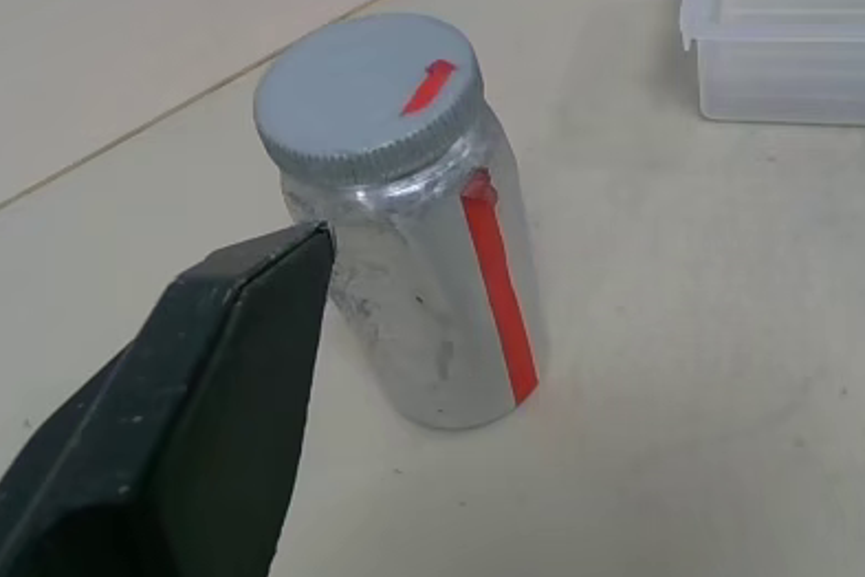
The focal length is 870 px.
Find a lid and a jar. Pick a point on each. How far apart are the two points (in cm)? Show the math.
Lid: at (370, 95), depth ≈ 17.7 cm
Jar: at (386, 139), depth ≈ 17.2 cm
Difference in the image plane ≈ 1.0 cm
Depth difference = 17.7 − 17.2 = 0.5 cm
Total distance = √(difference in the image plane² + depth difference²) = √(1.0² + 0.5²) = 1.1 cm
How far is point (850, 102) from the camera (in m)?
0.293
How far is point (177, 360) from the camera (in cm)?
6.7
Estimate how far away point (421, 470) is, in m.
0.225
